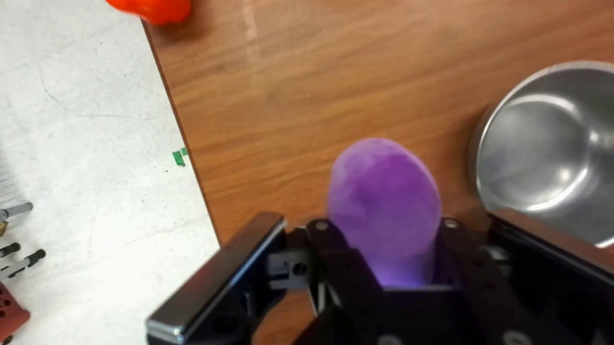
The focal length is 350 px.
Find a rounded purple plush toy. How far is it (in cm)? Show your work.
Position in the image: (384, 202)
Opposite edges: (328, 205), (439, 220)
Span in pixels = sqrt((439 - 328)**2 + (220 - 205)**2) = 112 px
Physical span ~ 4.3 cm
Distance from the camera = focal length * physical span / span in pixels = 350 * 4.3 / 112 = 13.4 cm
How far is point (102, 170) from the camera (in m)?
1.062
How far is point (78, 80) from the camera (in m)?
1.022
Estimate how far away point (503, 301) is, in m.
0.081
